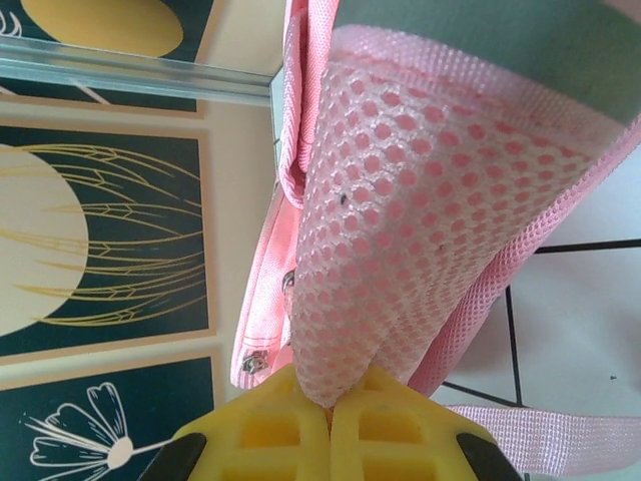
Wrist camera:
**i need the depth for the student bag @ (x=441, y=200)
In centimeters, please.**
6.2

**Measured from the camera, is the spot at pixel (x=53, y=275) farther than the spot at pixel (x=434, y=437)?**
yes

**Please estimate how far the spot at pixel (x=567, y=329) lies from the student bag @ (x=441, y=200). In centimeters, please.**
21.0

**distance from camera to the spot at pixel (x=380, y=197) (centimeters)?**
6.3

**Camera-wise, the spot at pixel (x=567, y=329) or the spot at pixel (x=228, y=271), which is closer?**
spot at pixel (x=567, y=329)

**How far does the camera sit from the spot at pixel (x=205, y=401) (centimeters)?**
60.8

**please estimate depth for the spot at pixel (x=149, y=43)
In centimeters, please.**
55.0

